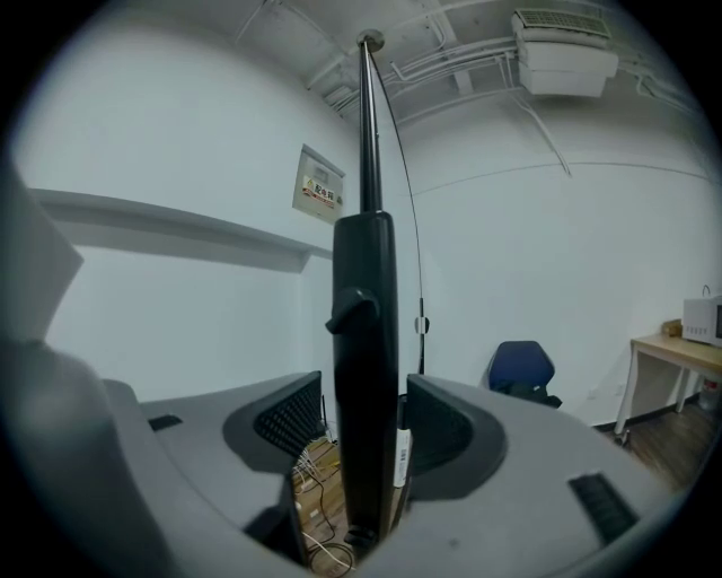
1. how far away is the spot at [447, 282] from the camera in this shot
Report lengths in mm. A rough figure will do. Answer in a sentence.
Relative to the camera, the spot at [447, 282] sits at a depth of 1256 mm.
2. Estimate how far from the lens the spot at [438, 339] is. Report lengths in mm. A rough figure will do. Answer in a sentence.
The scene depth at the spot at [438, 339] is 1260 mm.
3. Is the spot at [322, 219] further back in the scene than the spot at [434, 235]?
no
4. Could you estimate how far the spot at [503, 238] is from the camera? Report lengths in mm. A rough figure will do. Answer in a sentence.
In camera coordinates, the spot at [503, 238] has a depth of 1019 mm.
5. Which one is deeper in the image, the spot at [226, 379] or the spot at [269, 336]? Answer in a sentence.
Of the two, the spot at [269, 336] and the spot at [226, 379], the farther is the spot at [269, 336].
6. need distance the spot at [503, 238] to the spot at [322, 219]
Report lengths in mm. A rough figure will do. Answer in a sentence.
The distance separating the spot at [503, 238] and the spot at [322, 219] is roughly 1331 mm.
